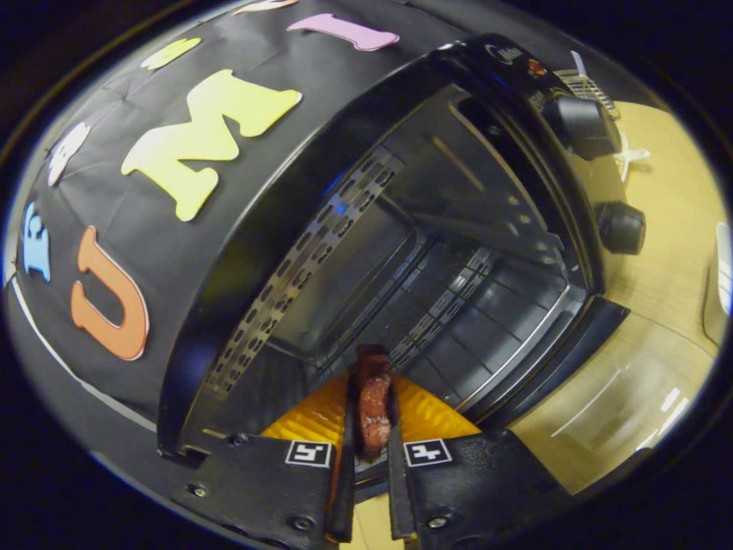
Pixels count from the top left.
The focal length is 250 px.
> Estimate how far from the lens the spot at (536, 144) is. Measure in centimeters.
Around 6 centimeters.
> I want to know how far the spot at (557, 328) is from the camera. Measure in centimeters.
Somewhere near 11 centimeters.
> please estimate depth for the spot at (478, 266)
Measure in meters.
I'd estimate 0.19 meters.
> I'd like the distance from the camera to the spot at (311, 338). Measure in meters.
That's 0.31 meters.
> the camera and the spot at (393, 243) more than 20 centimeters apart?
Yep
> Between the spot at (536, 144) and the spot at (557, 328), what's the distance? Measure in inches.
It comes to 5 inches.
